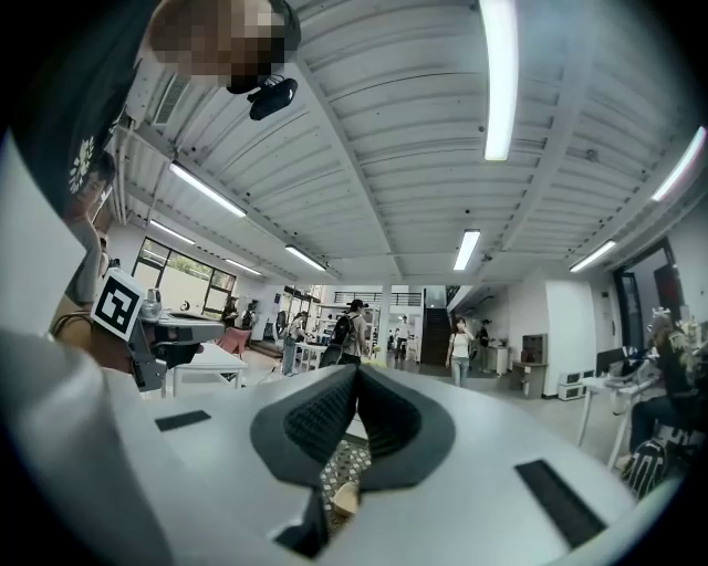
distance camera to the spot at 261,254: 166 in.
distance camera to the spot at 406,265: 154 in.
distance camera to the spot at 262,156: 58 in.
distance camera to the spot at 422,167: 59 in.
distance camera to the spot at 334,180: 72 in.
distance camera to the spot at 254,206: 91 in.
